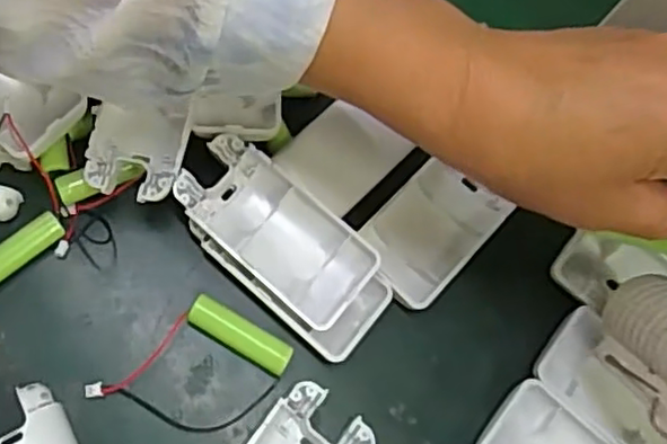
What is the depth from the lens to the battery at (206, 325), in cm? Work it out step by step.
Edge pixels: (84, 396), (292, 351)
Real size across the line of sight ≈ 9.4 cm
Size in the image = √((292 - 84)² + (396 - 351)²) = 213 px
Focal length ≈ 730 px
Depth = focal length × real size / size in the image = 730 × 9.4 / 213 = 32.2 cm
